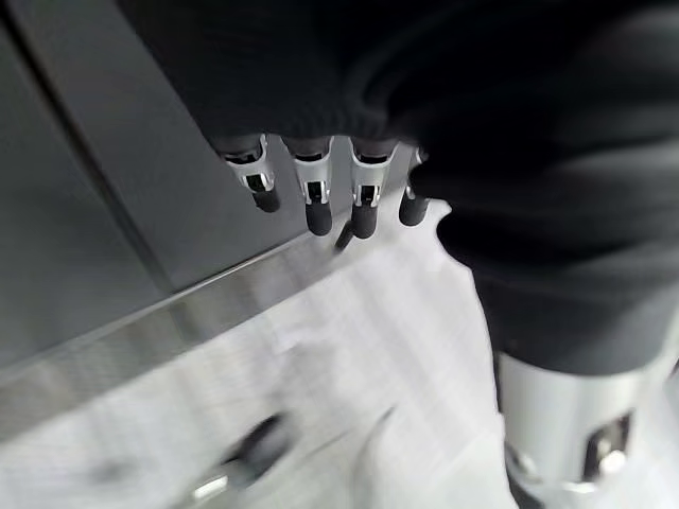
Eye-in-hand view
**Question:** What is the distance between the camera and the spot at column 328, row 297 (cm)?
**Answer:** 72.9

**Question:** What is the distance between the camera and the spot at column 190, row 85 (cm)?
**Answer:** 7.6

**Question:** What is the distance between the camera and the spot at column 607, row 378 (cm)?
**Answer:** 6.5

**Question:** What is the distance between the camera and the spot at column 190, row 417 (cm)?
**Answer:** 58.4

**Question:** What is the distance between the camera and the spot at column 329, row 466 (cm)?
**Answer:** 61.2

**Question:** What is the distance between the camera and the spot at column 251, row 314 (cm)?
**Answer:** 67.3

